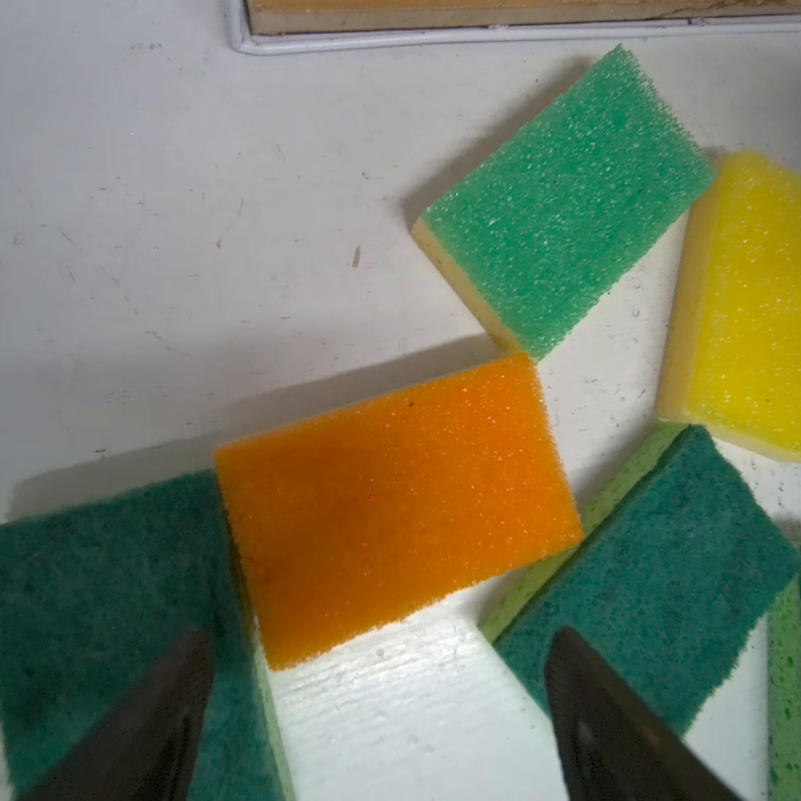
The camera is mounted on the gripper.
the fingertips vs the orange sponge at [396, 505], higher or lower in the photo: lower
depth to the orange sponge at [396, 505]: 0.15 m
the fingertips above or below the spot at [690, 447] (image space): below
